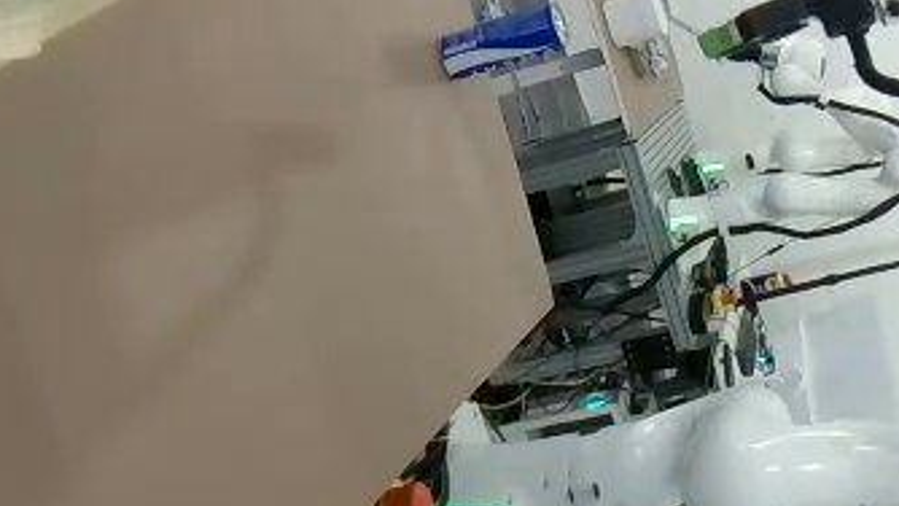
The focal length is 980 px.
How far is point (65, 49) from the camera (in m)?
0.473
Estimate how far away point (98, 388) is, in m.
0.473
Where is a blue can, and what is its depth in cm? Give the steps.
Location: (512, 41)
Endpoints: (442, 59), (562, 29)
Span in pixels = √((562 - 442)² + (59 - 29)²) = 124 px
Real span ≈ 13.1 cm
Distance from the camera = focal length × real span / span in pixels = 980 × 13.1 / 124 = 103.5 cm
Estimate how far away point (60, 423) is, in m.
0.443
